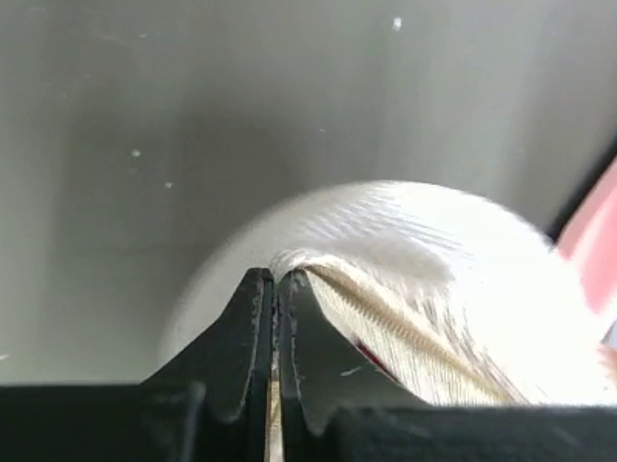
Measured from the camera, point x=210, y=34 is 9.3 in away.
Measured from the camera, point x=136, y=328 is 10.4 in away.
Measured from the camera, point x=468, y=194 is 16.2 in away.
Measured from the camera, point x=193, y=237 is 10.5 in away.
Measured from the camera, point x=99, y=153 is 8.8 in away.
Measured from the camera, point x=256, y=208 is 11.3 in away.
